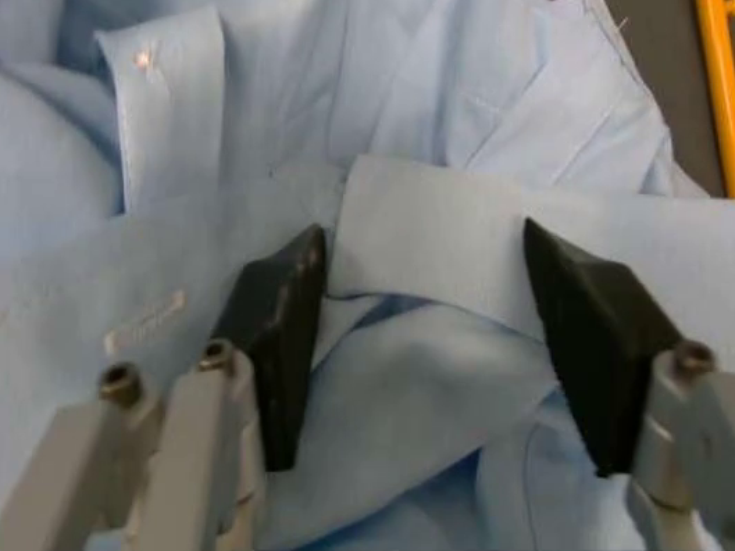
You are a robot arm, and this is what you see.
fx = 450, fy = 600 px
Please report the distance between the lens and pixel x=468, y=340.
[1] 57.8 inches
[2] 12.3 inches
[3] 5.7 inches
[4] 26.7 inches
3
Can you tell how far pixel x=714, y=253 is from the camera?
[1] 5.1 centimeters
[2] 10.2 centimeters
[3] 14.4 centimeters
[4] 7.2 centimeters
3
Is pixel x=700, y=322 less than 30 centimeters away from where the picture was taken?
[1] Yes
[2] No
1
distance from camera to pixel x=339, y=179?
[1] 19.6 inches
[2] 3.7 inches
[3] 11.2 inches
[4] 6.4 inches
4
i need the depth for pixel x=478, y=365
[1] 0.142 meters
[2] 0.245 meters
1
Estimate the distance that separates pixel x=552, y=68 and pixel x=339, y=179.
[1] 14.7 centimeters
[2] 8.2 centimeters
2
